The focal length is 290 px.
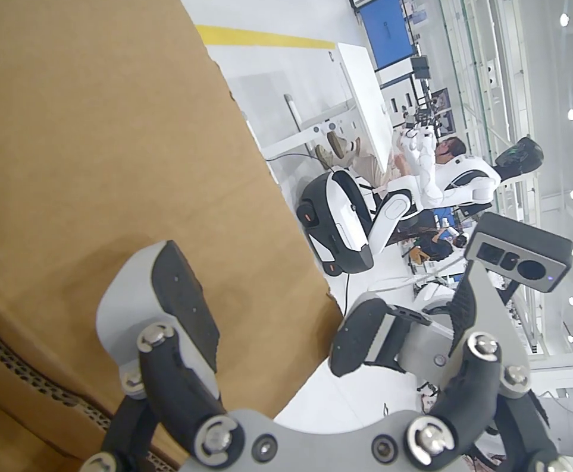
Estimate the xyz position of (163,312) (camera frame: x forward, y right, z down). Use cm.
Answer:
(8.6, -3.6, 2.2)

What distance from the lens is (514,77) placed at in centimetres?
499.6

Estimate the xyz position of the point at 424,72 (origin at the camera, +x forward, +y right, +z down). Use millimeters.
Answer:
(4045, 2042, -2466)

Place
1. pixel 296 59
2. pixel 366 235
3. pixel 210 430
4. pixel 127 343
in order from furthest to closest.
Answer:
1. pixel 296 59
2. pixel 366 235
3. pixel 127 343
4. pixel 210 430

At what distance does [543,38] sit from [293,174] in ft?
20.586

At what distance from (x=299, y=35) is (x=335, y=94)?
749mm

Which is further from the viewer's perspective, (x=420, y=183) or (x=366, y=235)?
(x=366, y=235)

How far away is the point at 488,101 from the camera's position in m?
5.379

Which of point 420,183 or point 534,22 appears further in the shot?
point 534,22

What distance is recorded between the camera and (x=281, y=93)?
2.148 metres

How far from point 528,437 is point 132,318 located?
0.110m

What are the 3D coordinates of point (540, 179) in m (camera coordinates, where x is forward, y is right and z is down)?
(5.432, 5.506, -1.256)

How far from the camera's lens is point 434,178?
4.864 ft

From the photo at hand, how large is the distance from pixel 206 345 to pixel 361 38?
20.579ft

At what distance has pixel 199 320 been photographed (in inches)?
4.05

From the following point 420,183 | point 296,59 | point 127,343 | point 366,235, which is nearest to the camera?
point 127,343

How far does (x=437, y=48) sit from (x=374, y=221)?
223.16 inches

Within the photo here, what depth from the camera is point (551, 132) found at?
5.059 metres

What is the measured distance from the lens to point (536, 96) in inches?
194.76

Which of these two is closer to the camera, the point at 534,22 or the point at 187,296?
the point at 187,296

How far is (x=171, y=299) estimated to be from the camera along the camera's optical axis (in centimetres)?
9.4

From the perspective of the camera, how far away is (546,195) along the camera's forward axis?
5.479 m

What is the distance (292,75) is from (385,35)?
13.119ft
